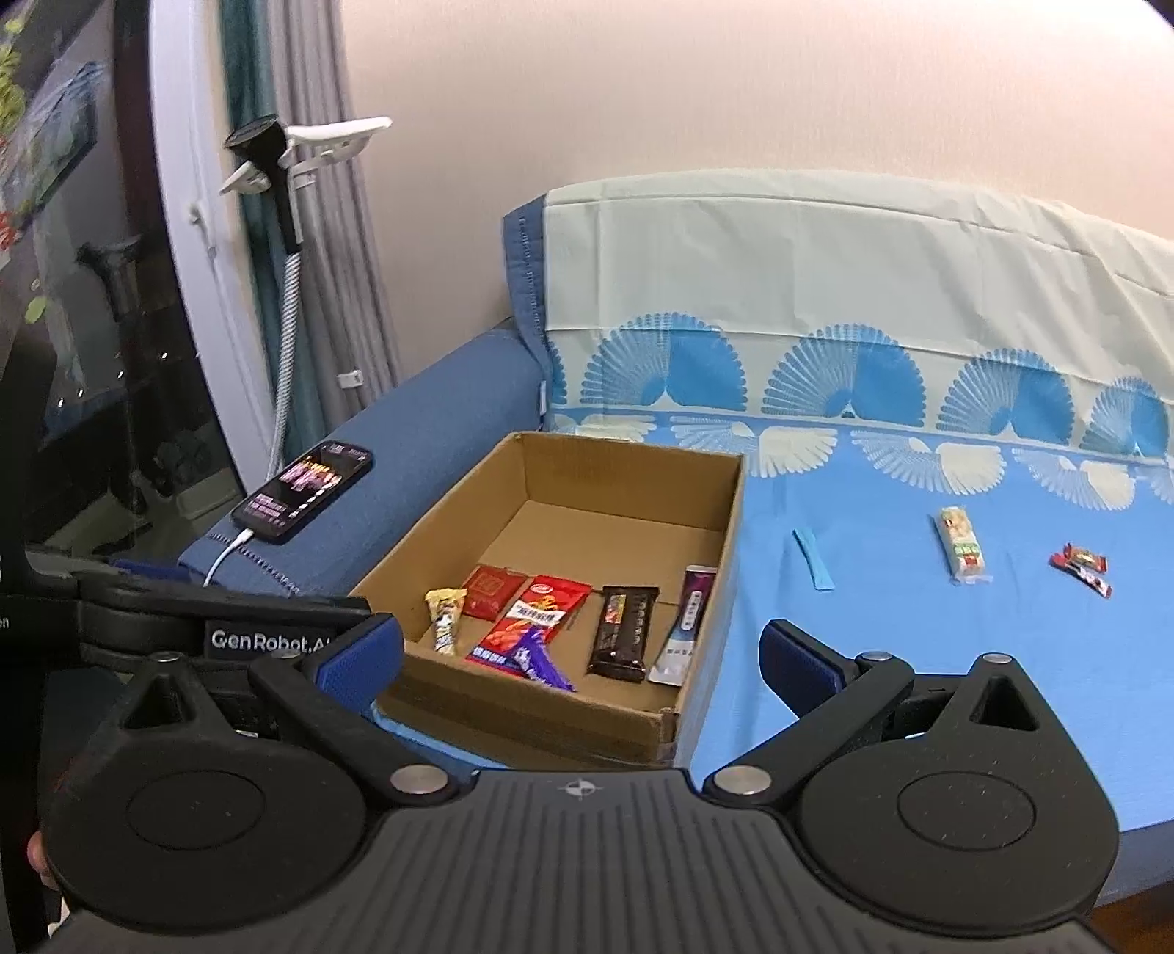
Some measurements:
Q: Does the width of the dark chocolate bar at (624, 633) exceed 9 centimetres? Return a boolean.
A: False
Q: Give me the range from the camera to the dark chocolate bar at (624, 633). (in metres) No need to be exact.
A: About 0.47 metres
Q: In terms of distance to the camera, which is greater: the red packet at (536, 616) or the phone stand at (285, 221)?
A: The phone stand
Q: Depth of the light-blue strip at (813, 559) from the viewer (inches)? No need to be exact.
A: About 23 inches
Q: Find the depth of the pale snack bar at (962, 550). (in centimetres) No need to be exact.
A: About 53 centimetres
